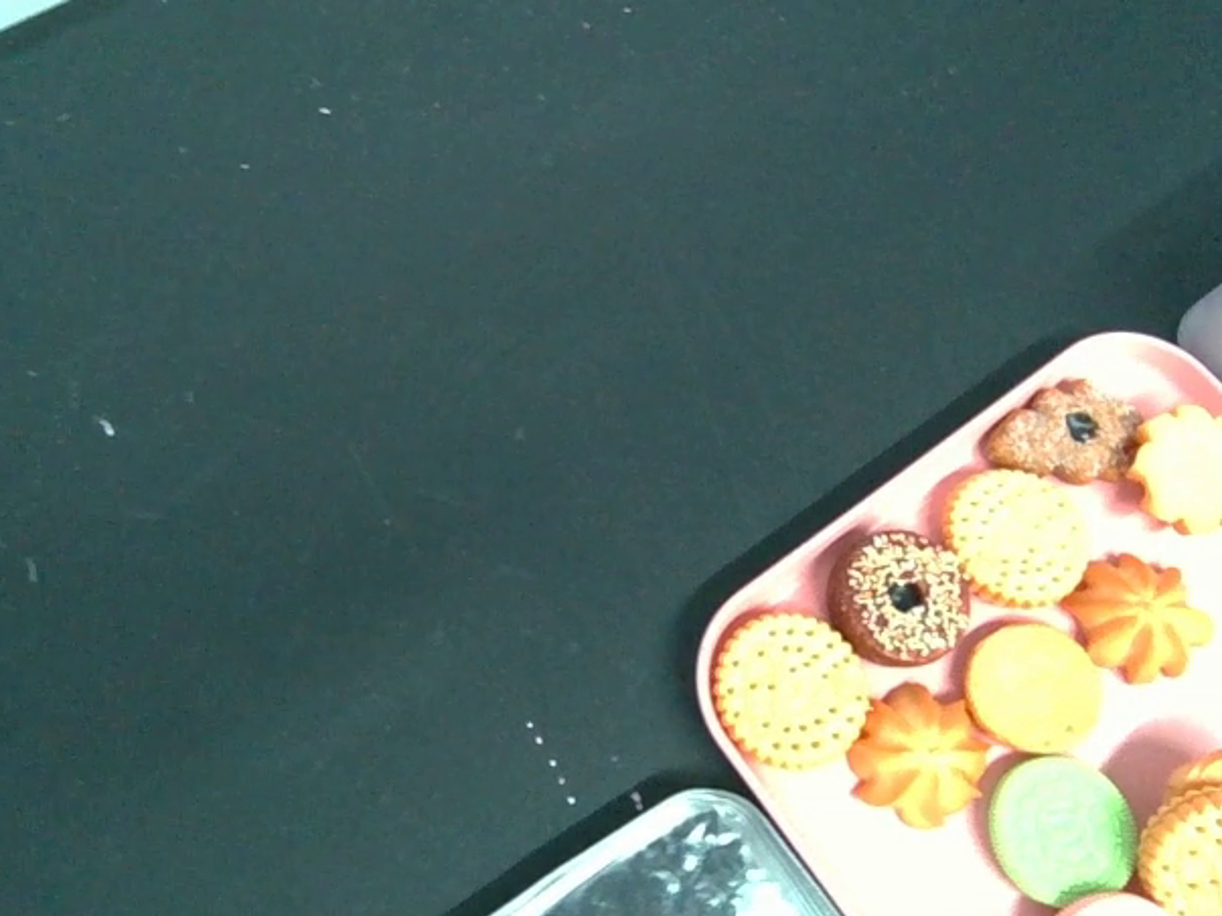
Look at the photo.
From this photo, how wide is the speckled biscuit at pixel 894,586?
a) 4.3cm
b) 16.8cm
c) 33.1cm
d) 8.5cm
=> a) 4.3cm
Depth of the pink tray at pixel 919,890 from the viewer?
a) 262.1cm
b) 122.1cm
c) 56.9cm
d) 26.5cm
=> d) 26.5cm
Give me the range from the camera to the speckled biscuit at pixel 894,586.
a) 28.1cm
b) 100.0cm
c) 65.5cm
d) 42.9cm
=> a) 28.1cm
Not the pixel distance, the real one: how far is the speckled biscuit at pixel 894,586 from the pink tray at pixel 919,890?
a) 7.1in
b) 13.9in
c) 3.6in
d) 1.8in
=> c) 3.6in
